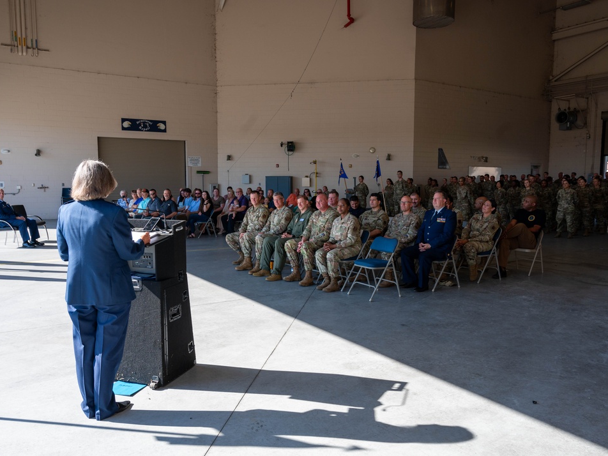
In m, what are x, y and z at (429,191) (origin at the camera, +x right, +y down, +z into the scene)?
(4.18, -1.20, 15.41)

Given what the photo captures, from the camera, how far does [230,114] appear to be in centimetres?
1649

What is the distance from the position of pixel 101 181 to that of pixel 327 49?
14353mm

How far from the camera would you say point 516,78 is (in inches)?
713

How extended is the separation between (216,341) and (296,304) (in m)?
1.44

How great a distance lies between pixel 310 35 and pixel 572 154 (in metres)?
11.9

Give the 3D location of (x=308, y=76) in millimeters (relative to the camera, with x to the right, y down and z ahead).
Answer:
(162, -5189, 15813)

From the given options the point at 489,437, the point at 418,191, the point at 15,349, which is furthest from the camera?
the point at 418,191

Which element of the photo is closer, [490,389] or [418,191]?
[490,389]

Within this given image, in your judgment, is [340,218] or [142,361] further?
[340,218]

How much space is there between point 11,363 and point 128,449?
5.93ft

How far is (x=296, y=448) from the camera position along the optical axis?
2543 mm

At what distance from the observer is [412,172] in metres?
15.4

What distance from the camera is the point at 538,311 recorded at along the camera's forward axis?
5183 millimetres

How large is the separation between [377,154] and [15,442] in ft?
46.5

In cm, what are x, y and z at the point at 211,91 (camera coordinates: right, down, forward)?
(-329, -489, 1647)

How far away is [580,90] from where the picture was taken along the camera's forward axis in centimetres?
1844

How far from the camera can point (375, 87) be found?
608 inches

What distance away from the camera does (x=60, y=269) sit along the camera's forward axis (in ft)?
24.7

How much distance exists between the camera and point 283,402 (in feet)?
10.1

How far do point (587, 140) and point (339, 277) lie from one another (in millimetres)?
16774

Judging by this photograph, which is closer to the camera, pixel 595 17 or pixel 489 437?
pixel 489 437

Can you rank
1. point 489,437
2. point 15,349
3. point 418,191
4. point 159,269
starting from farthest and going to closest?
point 418,191 → point 15,349 → point 159,269 → point 489,437
